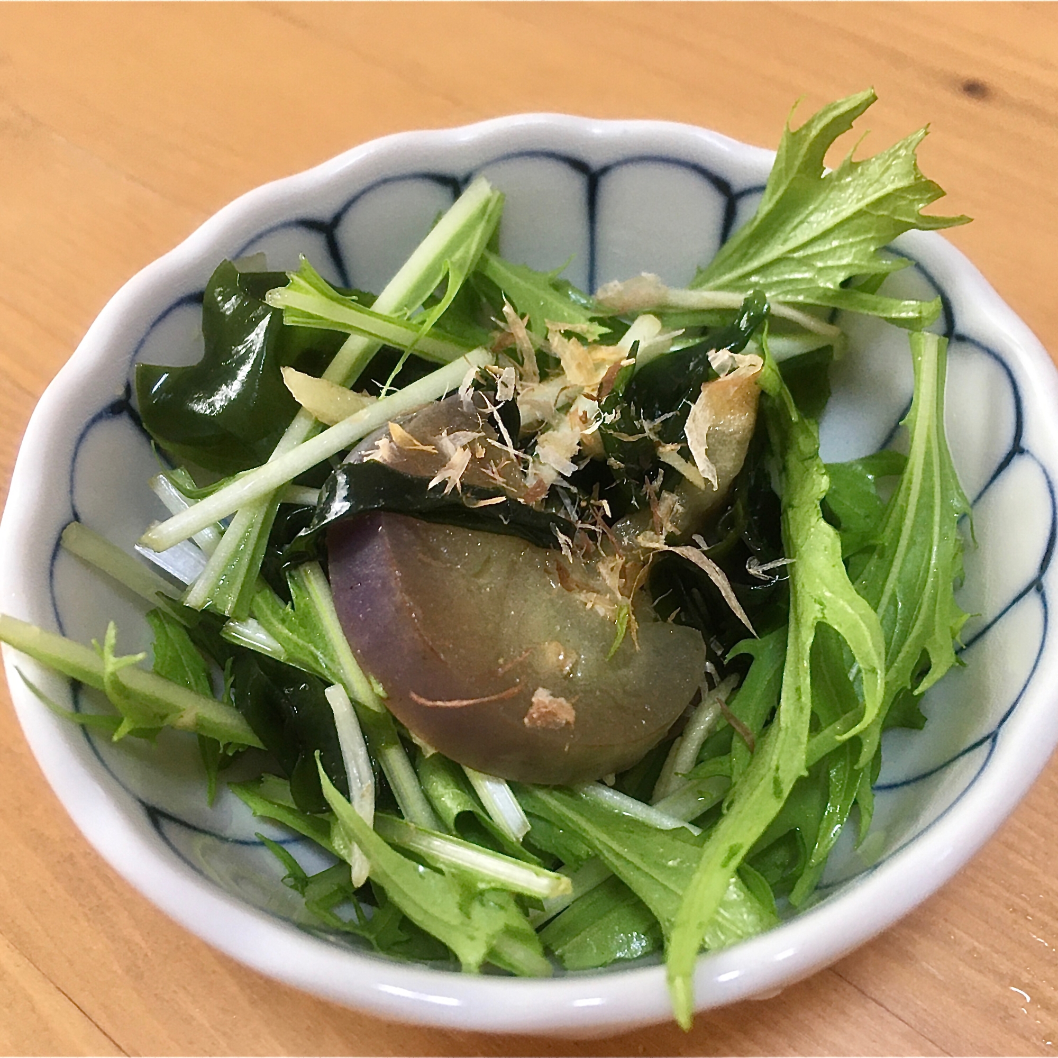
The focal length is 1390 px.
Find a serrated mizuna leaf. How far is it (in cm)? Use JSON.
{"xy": [794, 702], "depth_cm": 14.4}
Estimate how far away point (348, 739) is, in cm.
15.0
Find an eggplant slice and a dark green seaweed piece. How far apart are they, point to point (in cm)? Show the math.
Eggplant slice: at (505, 649), depth ≈ 14.8 cm
Dark green seaweed piece: at (425, 505), depth ≈ 15.0 cm
Offset across the image ≈ 1.8 cm
Depth offset = 15.0 - 14.8 = 0.2 cm
Straight-line distance = sqrt(offset across the image^2 + depth offset^2) = sqrt(1.8^2 + 0.2^2) = 1.8 cm
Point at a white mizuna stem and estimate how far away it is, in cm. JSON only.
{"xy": [311, 454], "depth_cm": 15.8}
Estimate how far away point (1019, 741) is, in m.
0.134
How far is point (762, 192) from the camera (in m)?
0.170
